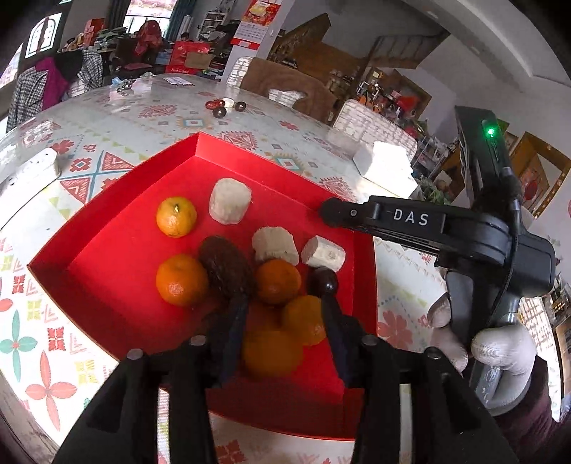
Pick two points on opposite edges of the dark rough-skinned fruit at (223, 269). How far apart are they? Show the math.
Physical size ≈ 3.0 cm
Edge pixels: (208, 277), (247, 258)
Size in pixels = √((247 - 208)² + (277 - 258)²) = 43 px
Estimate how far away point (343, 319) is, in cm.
8.9
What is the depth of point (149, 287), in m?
0.130
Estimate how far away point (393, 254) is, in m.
0.286
